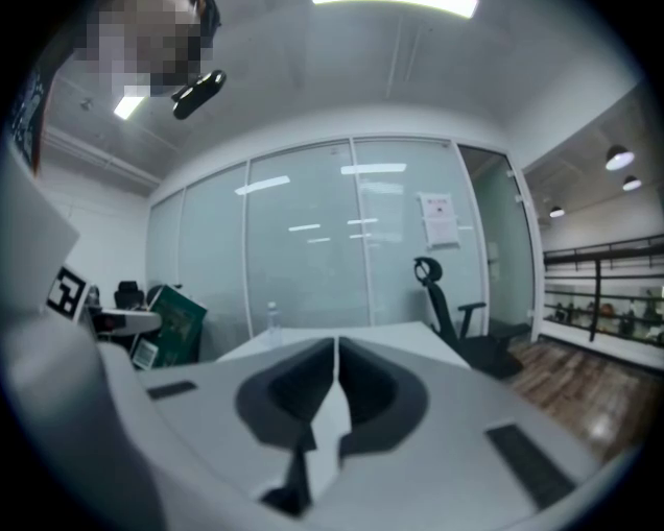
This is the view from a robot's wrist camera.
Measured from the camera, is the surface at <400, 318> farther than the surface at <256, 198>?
No
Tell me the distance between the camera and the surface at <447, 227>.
Somewhere near 1.13 metres.
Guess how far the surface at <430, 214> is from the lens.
1.15 metres from the camera.
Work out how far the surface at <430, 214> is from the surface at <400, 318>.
They're about 0.91 metres apart.
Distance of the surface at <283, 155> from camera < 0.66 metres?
No
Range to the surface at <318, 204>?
Somewhere near 1.28 metres.
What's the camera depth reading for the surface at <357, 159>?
1.25 metres.
